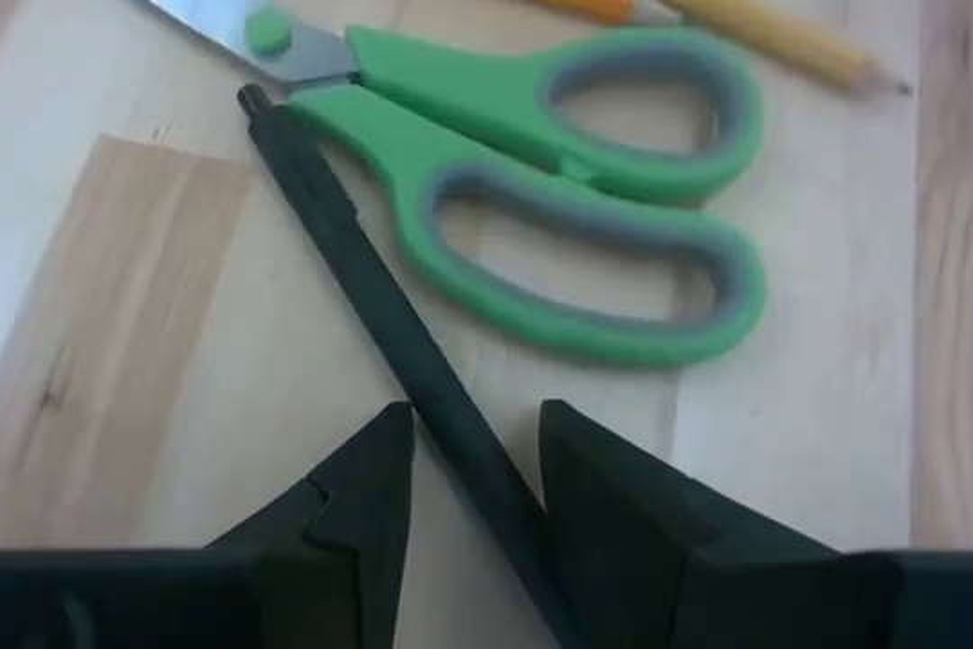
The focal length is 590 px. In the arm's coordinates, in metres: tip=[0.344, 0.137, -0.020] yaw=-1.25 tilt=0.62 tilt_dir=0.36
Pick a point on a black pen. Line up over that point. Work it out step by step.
Black pen: at (384, 307)
Where the gripper would land: (475, 427)
Gap right in the image ~ -0.016 m
Gap up in the image ~ 0.020 m
Image right, in the arm's axes = (cos(yaw), sin(yaw)) = (cos(-1.25), sin(-1.25)) = (0.315, -0.949)
Image up, in the arm's axes = (-sin(yaw), cos(yaw)) = (0.949, 0.315)
Move = gap right * image right + gap up * image up = -0.016 * (0.315, -0.949) + 0.020 * (0.949, 0.315) = (0.014, 0.021) m
New position = tip + move = (0.344, 0.137) + (0.014, 0.021) = (0.358, 0.158) m
Length of the move = sqrt(0.014**2 + 0.021**2) = 0.025 m
Lined up before moving (within 0.02 m)? 0.025 >= 0.02, so no
